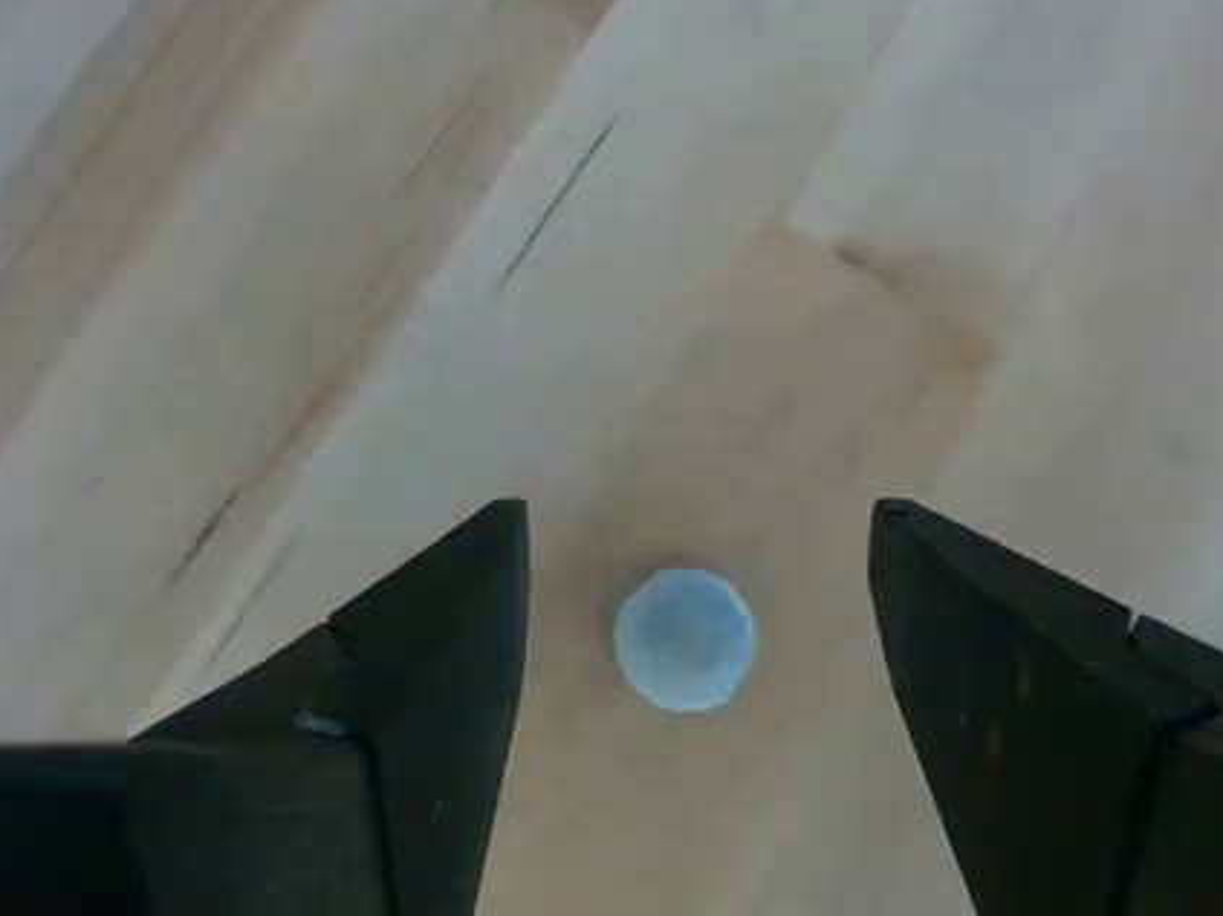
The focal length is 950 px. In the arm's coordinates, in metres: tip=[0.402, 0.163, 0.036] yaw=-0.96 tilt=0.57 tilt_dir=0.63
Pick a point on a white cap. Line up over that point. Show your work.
White cap: pixel (683, 637)
Going straight down, the gripper lands at: (705, 565)
Offset right in the image ≈ -0.004 m
Offset up in the image ≈ -0.011 m
Image right, in the arm's axes = (cos(yaw), sin(yaw)) = (cos(-0.96), sin(-0.96)) = (0.574, -0.819)
Image up, in the arm's axes = (-sin(yaw), cos(yaw)) = (0.819, 0.574)
Move = offset right × image right + offset up × image up = -0.004 × (0.574, -0.819) + (-0.011) × (0.819, 0.574) = (-0.011, -0.003) m
Target = tip + move = (0.402, 0.163) + (-0.011, -0.003) = (0.391, 0.160) m
Distance to move = √((-0.011)² + (-0.003)²) = 0.011 m
Lined up before moving (within 0.02 m)? 0.011 < 0.02, so yes
